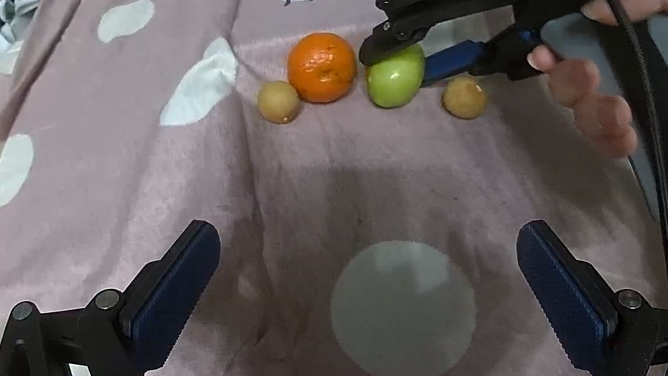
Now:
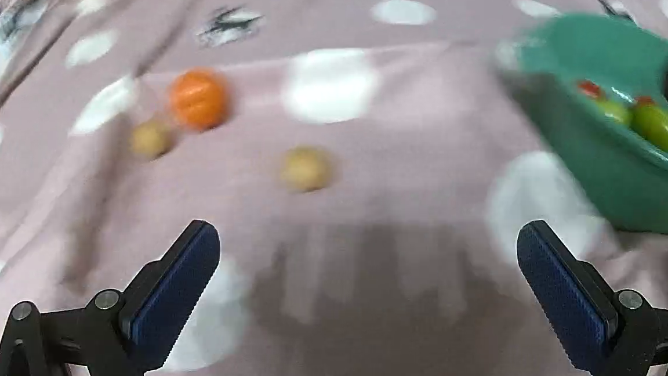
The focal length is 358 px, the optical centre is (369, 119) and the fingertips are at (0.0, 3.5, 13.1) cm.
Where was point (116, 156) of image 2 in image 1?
[245, 140]
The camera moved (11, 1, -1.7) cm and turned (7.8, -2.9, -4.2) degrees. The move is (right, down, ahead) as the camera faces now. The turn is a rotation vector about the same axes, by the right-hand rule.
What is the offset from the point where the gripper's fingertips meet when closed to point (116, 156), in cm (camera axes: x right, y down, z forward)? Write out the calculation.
In image 1: (245, 140)
Lens distortion: too large to triangulate
Depth ≈ 19.5 cm
Right of the camera ≈ -16.9 cm
Down from the camera ≈ 2.5 cm
Offset = (right, down, depth) − fingertips = (-16.9, 2.5, 19.5) − (0.0, 3.5, 13.1) = (-16.9, -1.0, 6.4) cm
Between the fingers? no
